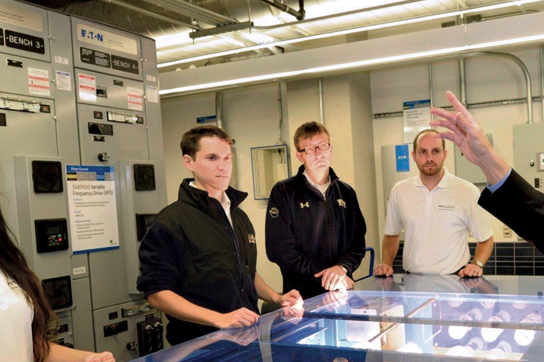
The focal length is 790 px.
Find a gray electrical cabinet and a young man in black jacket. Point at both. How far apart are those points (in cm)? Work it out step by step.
Gray electrical cabinet: pixel (21, 129), depth ≈ 321.4 cm
Young man in black jacket: pixel (203, 249), depth ≈ 241.1 cm
Offset in the image plane ≈ 106.8 cm
Depth offset = 321.4 − 241.1 = 80.3 cm
Straight-line distance = √(offset in the image plane² + depth offset²) = √(106.8² + 80.3²) = 133.6 cm
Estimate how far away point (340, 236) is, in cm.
311.8
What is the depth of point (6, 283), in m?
1.792
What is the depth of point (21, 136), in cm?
321.3
